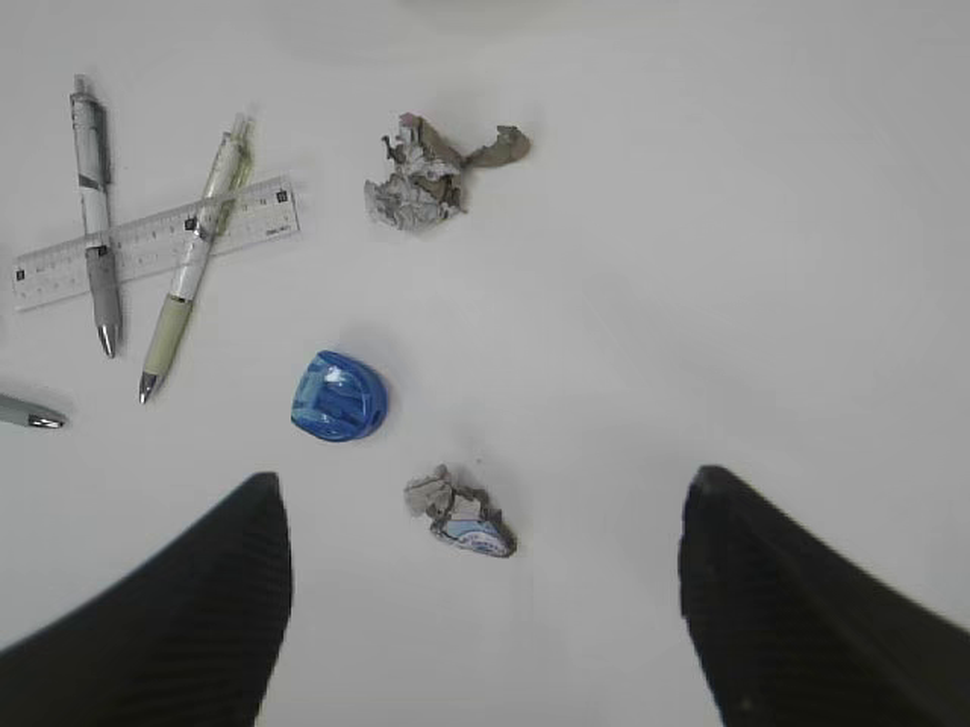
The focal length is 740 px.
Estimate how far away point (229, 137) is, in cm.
36.3
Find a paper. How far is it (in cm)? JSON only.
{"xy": [419, 196], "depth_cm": 33.4}
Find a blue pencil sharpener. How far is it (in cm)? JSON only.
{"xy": [341, 397], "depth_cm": 33.1}
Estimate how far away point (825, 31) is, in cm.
30.5
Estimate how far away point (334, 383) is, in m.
0.333
